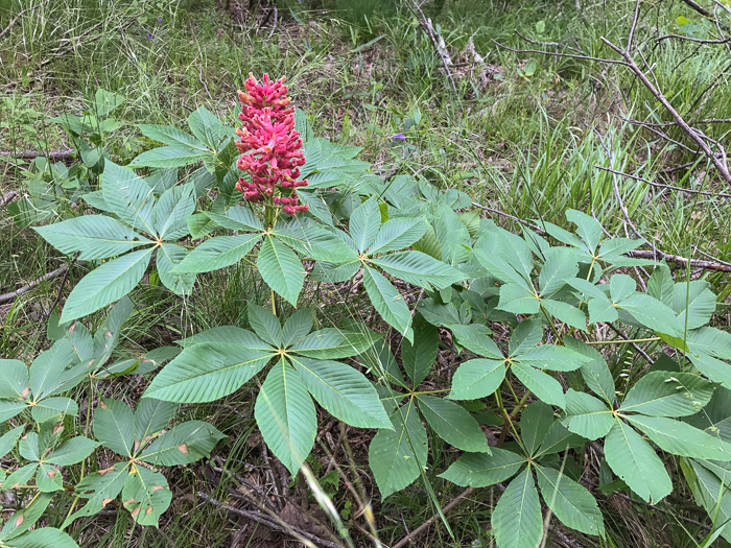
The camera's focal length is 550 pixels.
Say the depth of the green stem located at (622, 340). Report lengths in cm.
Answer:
It's roughly 66.0 centimetres from the lens.
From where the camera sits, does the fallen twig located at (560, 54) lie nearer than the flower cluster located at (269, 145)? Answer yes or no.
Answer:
No
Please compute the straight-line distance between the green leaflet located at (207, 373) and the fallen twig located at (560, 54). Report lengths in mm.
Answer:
That's roughly 761 millimetres.
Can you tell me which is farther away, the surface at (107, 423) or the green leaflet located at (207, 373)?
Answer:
Probably the surface at (107, 423).
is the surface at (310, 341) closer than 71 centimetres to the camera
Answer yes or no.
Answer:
Yes
